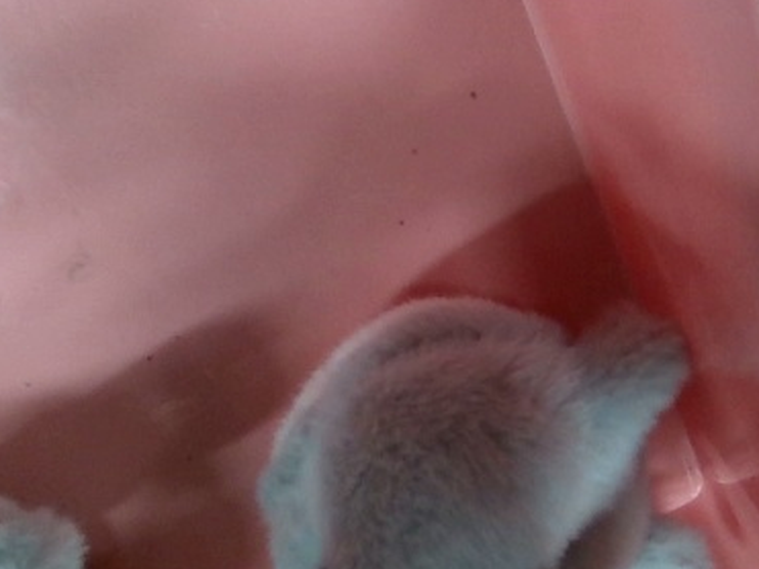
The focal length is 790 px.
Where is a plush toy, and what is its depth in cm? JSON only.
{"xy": [455, 465], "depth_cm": 13.5}
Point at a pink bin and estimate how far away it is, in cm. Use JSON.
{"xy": [209, 74], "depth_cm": 15.0}
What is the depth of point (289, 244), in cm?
16.9
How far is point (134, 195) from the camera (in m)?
0.16
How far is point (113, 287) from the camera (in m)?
0.17
